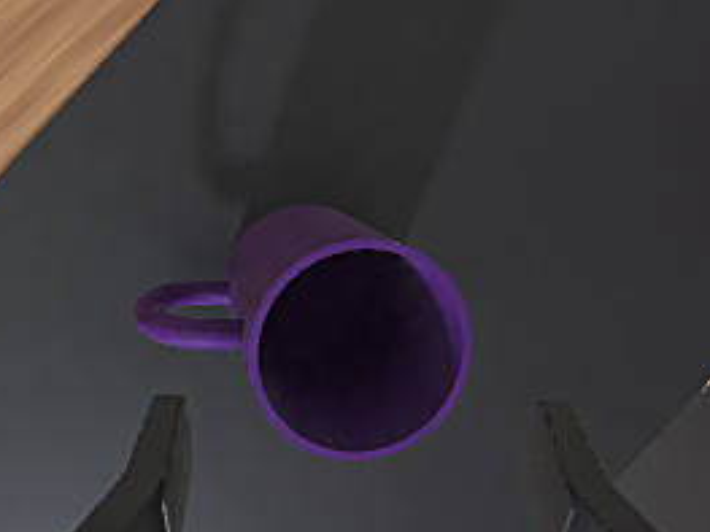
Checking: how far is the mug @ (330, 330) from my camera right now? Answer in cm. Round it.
About 35 centimetres
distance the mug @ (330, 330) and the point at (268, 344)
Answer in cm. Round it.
About 3 centimetres
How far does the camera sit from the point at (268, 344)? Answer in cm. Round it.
About 35 centimetres
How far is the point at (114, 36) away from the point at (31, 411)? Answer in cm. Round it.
About 16 centimetres
